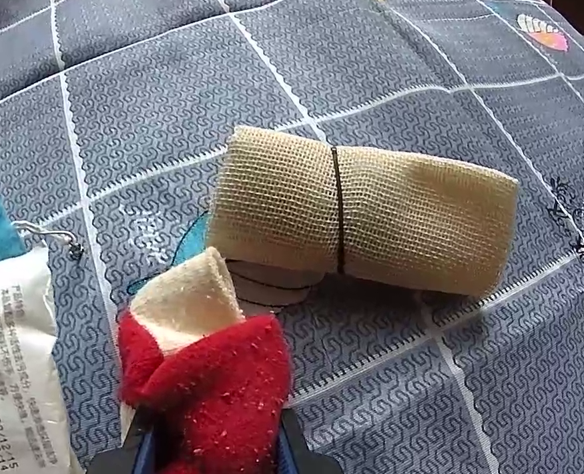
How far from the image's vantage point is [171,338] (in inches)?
4.15

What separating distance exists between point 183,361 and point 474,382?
103 mm

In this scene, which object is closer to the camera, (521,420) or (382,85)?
(521,420)

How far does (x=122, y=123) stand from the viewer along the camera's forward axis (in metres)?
0.18

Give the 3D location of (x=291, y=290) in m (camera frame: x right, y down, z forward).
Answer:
(0.000, 0.019, 0.144)

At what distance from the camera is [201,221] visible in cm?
15.7

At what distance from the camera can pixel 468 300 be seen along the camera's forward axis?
14.8 centimetres

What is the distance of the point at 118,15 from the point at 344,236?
0.22 metres

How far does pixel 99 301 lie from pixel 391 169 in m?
0.11

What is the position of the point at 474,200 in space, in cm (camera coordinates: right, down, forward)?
(6.3, -1.5, 13.1)

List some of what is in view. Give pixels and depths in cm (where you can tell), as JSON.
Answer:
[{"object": "beige mesh fabric roll", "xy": [362, 219]}, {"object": "fuzzy red sock roll", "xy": [209, 447], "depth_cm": 8.8}, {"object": "grey quilted bedspread", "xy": [416, 414], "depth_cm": 12.4}]

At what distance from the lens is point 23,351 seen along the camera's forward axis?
81 millimetres

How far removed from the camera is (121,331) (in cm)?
10.7

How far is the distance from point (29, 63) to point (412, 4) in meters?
0.26

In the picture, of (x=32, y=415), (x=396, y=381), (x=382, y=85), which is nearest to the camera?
(x=32, y=415)

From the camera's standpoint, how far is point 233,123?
0.18m

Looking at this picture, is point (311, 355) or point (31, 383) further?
point (311, 355)

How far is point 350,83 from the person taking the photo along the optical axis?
0.20 meters
